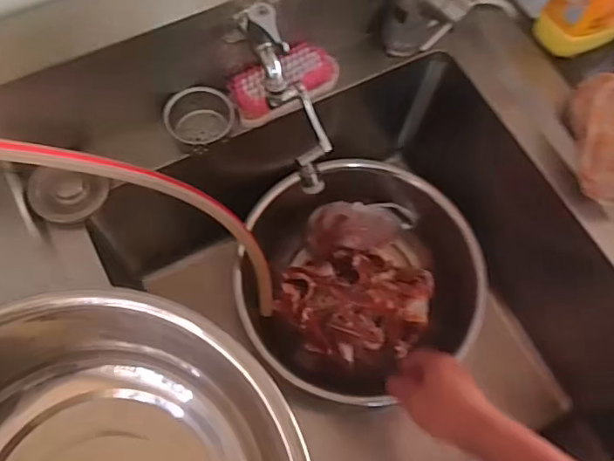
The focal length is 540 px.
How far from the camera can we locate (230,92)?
0.627m

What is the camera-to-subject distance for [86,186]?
23.21 inches

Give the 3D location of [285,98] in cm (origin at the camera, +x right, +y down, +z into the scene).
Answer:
(-2.3, -14.2, 57.5)

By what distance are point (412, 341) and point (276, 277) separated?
0.230m

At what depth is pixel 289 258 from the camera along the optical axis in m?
0.851

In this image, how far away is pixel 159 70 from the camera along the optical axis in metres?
0.606

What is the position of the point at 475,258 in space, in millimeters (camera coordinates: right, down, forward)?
(247, 41, 785)

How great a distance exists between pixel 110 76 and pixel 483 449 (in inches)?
21.35

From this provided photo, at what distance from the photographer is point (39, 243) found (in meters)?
0.567

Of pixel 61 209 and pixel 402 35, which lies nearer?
pixel 61 209

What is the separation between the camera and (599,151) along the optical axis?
0.606m

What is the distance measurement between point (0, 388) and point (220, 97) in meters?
0.367

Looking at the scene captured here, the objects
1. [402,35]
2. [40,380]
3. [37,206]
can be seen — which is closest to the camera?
[40,380]

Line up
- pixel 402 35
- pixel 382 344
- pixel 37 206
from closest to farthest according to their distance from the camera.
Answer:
pixel 37 206
pixel 402 35
pixel 382 344

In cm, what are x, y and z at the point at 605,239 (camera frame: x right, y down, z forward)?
(34.6, 1.1, 62.3)

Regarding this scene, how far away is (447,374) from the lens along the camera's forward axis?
51.5 cm

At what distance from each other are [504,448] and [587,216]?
1.076 feet

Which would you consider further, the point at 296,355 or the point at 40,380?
the point at 296,355

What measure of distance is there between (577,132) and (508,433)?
36.7 centimetres

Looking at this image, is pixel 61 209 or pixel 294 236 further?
pixel 294 236

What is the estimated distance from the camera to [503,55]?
709 millimetres

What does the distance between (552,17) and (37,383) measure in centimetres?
71.2

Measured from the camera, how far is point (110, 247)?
0.698 metres
